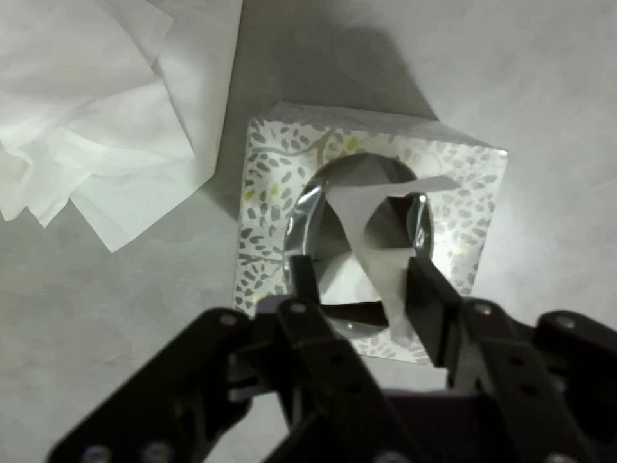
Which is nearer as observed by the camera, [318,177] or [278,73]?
[318,177]

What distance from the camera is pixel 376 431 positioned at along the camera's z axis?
0.075m

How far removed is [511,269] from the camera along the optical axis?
0.371 meters

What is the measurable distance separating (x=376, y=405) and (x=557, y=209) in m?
0.322

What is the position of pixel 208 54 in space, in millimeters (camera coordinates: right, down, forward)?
(-69, -121, 320)

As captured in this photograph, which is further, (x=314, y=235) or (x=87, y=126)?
(x=87, y=126)

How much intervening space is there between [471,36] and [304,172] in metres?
0.178

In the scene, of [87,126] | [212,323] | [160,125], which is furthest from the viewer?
[160,125]

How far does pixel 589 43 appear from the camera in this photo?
0.316m

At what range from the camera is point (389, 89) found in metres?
0.330

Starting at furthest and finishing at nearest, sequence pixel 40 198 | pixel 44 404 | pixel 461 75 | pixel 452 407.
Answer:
pixel 44 404, pixel 40 198, pixel 461 75, pixel 452 407

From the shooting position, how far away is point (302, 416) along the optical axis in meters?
0.102

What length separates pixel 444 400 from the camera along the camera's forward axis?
0.316 feet

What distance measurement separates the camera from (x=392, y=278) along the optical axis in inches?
6.61

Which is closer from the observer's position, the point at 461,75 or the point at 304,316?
the point at 304,316

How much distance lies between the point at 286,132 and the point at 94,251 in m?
0.248

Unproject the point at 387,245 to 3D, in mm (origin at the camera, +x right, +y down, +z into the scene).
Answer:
(29, 5, 178)

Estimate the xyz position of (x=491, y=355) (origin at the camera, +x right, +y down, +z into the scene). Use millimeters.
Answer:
(38, 26, 101)

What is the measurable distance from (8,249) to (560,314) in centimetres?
41.3

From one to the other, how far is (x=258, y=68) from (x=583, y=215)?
256 mm

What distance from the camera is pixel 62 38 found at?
11.19 inches

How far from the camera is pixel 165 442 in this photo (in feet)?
0.265

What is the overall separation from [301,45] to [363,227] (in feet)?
0.630
